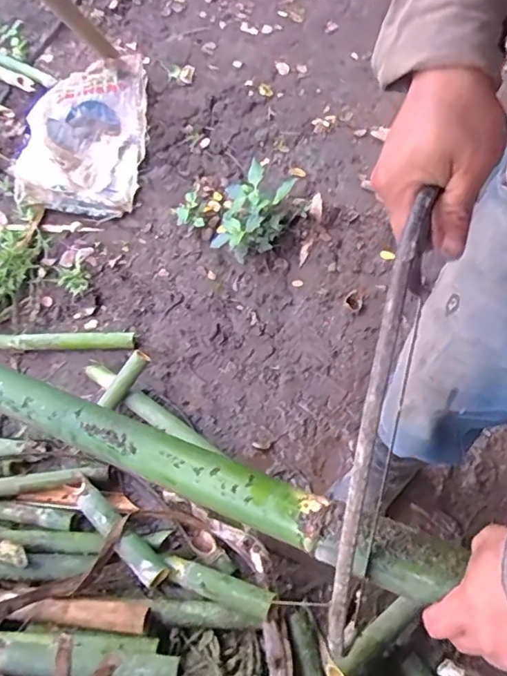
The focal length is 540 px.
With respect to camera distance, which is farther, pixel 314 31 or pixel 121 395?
pixel 314 31

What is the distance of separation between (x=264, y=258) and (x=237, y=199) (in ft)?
0.541

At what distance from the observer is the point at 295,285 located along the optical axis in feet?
4.521

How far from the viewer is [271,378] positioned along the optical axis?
1.250 m

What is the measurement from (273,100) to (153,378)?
0.946 m

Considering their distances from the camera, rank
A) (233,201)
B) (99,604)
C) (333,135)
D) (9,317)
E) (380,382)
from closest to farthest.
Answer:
(380,382)
(99,604)
(9,317)
(233,201)
(333,135)

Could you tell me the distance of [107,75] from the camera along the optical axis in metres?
1.504

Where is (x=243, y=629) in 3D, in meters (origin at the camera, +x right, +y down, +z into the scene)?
(-0.017, 0.492, 0.920)

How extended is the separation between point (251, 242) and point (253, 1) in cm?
103.1

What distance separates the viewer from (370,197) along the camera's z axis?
1.456 metres

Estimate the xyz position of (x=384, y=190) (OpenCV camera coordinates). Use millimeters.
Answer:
(84, -94, 346)

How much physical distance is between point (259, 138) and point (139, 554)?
3.802 ft

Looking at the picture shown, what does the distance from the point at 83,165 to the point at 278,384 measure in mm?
788

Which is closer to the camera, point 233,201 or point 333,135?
point 233,201

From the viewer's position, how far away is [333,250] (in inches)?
55.49

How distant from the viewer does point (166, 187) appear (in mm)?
1482

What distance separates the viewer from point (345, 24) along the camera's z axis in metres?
1.814

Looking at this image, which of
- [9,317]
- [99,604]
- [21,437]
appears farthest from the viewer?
[9,317]

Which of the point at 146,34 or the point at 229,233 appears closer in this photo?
the point at 229,233

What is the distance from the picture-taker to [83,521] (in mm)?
1031

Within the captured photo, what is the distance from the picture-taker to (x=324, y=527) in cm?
46.9

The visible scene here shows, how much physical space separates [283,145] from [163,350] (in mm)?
719

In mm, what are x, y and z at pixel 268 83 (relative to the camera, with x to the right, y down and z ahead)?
(46, -778, 1663)
